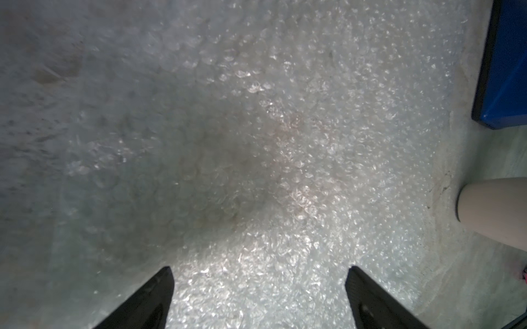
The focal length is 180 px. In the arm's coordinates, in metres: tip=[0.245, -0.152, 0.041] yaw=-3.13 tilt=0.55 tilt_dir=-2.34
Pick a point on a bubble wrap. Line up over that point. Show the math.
Bubble wrap: pixel (260, 119)
Where the gripper would land: (241, 242)
Offset right in the image: about 0.015 m
Offset up in the image: about 0.078 m
Image right, in the arm's axes = (cos(yaw), sin(yaw)) = (cos(-3.13), sin(-3.13)) = (-1.000, -0.012)
Image up, in the arm's axes = (-sin(yaw), cos(yaw)) = (0.012, -1.000)
Move = offset right * image right + offset up * image up = 0.015 * (-1.000, -0.012) + 0.078 * (0.012, -1.000) = (-0.014, -0.078) m
Goal = tip + move = (0.245, -0.152) + (-0.014, -0.078) = (0.231, -0.230) m
Length of the move = sqrt((-0.014)^2 + (-0.078)^2) = 0.079 m
Lined up to begin with (within 0.02 m)? 0.079 >= 0.02, so no
